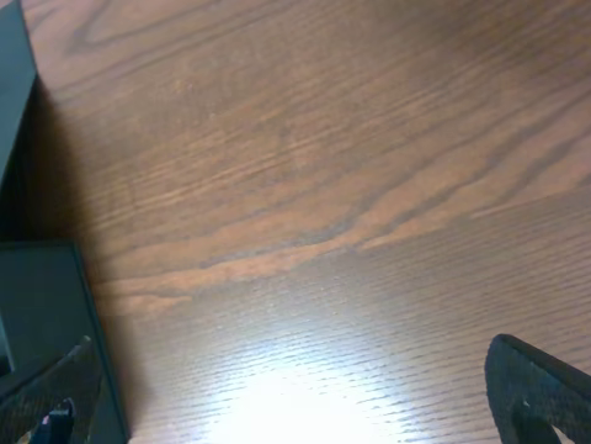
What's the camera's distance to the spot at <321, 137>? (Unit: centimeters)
~29.2 cm.

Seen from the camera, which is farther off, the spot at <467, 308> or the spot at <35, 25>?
The spot at <35, 25>.

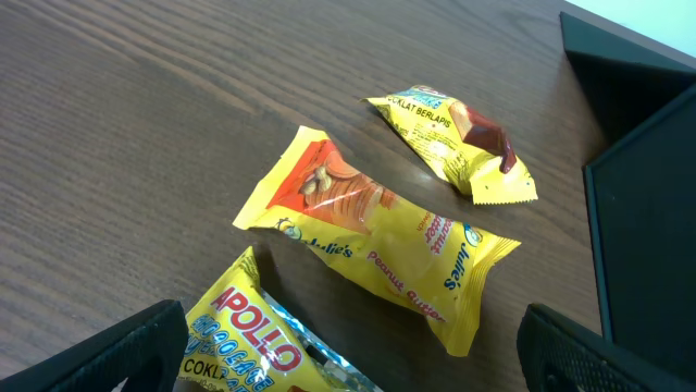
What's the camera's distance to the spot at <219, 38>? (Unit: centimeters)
~22.8 cm.

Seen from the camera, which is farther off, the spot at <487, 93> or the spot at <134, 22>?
The spot at <487, 93>.

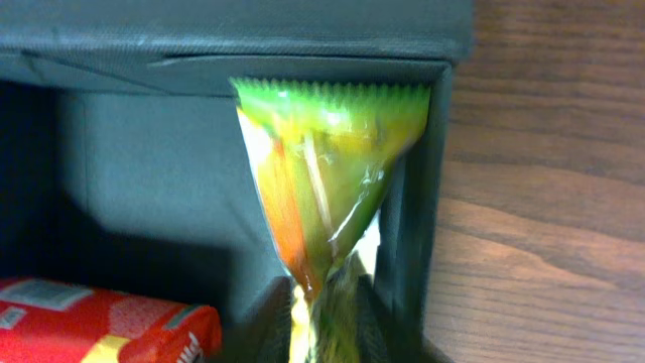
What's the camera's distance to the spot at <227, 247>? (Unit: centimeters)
~17.3 cm.

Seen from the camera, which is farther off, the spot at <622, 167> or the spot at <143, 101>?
The spot at <143, 101>.

